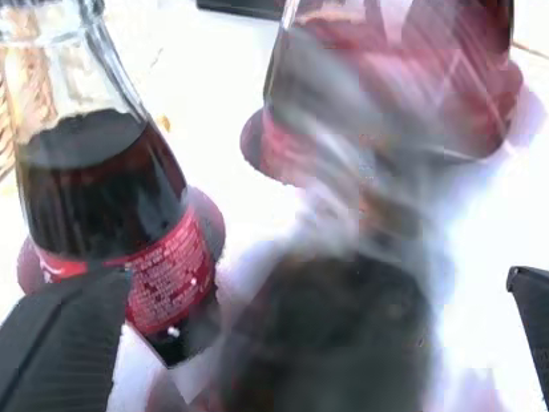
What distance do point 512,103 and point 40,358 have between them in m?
0.232

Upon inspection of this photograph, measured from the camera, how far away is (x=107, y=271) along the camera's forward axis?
9.4cm

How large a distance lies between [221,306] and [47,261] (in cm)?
5.3

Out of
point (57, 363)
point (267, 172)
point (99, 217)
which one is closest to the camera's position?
point (57, 363)

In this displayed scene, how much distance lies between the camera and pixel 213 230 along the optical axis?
0.172m

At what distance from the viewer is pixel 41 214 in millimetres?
144

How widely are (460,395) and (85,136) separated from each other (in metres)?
0.115

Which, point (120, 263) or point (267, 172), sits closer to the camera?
point (120, 263)

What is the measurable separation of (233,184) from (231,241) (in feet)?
0.100

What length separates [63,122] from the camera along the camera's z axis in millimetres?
135

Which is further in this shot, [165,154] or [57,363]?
[165,154]

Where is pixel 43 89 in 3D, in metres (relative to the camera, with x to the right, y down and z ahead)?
(-0.057, -0.028, 0.130)

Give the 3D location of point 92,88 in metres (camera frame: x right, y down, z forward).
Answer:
(-0.047, -0.030, 0.136)

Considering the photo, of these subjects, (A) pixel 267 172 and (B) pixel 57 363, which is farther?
(A) pixel 267 172

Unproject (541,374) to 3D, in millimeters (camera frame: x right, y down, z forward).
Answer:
(46, 29, 88)

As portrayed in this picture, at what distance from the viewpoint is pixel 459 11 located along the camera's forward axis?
216mm

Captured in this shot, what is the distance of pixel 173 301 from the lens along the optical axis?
0.507 ft

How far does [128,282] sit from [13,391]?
43mm

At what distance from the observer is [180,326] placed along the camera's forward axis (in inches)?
6.24

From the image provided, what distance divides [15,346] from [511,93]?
0.231m

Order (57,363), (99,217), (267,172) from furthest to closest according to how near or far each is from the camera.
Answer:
(267,172), (99,217), (57,363)

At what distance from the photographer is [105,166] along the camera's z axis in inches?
5.52

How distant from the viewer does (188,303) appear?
0.157 meters
